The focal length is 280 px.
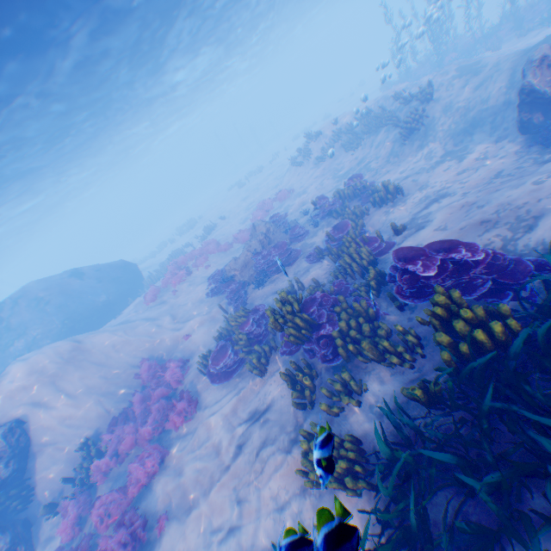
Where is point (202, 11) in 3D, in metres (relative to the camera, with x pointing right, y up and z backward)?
(-4.78, 17.35, -18.11)

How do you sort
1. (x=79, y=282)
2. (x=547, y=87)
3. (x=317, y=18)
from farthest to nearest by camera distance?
(x=317, y=18) > (x=79, y=282) > (x=547, y=87)

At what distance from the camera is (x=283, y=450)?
637cm

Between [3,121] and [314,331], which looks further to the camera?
[3,121]

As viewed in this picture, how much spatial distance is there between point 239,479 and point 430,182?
1235 cm

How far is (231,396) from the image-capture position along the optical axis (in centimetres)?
894

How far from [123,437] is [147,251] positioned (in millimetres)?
40344

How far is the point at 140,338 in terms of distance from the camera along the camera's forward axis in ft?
45.0

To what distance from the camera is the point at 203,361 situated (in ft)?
34.1

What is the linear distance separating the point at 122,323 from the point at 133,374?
3662 millimetres

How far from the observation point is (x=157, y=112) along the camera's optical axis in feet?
107

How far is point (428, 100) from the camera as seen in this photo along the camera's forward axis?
14.2 meters

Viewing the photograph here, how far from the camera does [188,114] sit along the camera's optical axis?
47.9 metres

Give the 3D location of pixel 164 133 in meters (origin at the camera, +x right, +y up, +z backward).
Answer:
(-19.50, 24.77, -48.19)

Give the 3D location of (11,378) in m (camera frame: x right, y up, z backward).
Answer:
(-10.63, -4.14, -11.09)

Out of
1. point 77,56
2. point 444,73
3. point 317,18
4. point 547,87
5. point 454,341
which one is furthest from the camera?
point 317,18

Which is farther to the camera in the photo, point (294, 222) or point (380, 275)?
point (294, 222)

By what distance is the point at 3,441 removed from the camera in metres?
9.63

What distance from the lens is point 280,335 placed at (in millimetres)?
8742

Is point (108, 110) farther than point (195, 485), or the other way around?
point (108, 110)

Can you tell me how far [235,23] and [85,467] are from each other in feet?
107

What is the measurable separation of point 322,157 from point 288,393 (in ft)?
62.6

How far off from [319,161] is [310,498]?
2120cm
